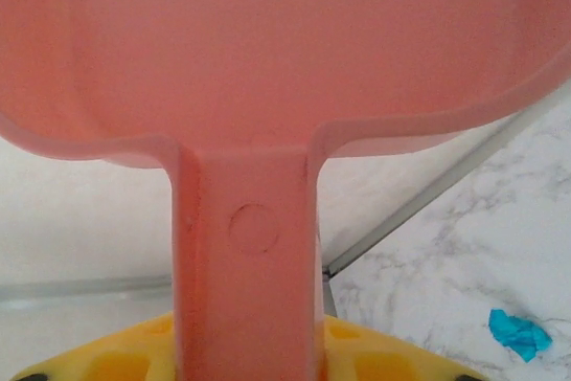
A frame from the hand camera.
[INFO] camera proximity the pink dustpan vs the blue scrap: pink dustpan
